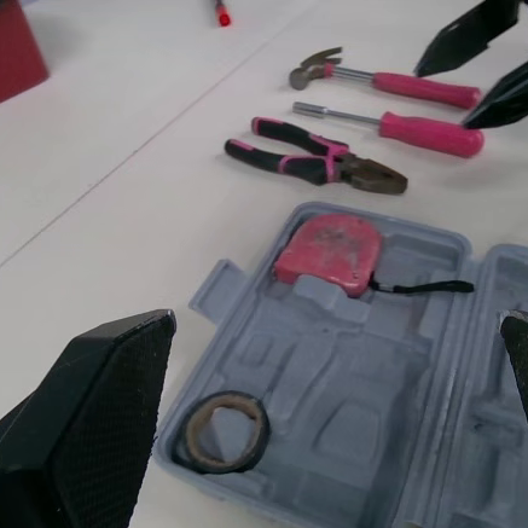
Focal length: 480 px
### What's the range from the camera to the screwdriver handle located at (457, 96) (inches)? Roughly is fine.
17 in.

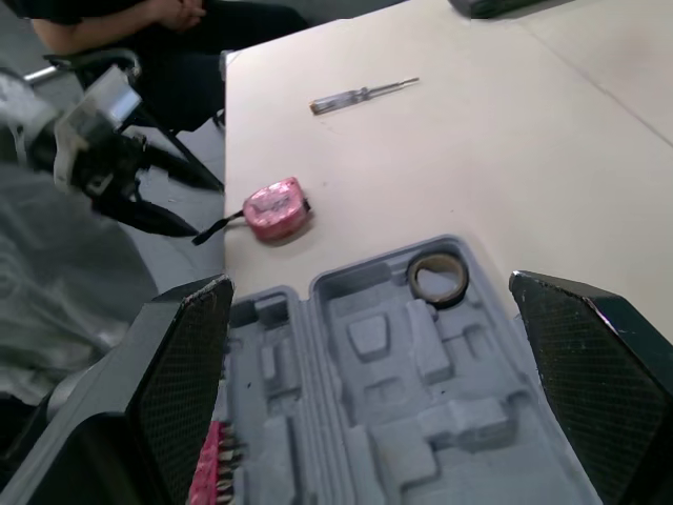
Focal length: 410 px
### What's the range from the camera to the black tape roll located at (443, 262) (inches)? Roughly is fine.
12 in.

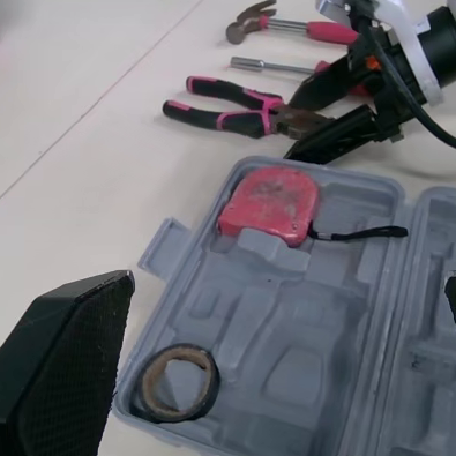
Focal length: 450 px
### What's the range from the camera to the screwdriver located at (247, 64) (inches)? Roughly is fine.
17 in.

